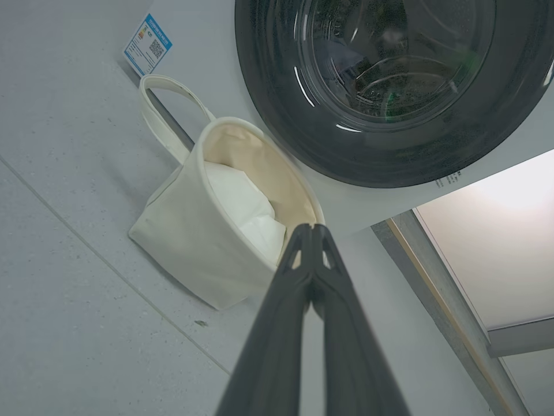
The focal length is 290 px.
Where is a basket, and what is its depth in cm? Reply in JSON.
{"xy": [194, 242], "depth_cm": 44.0}
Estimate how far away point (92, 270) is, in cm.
43.6
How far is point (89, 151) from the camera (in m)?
0.507
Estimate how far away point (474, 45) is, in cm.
42.7
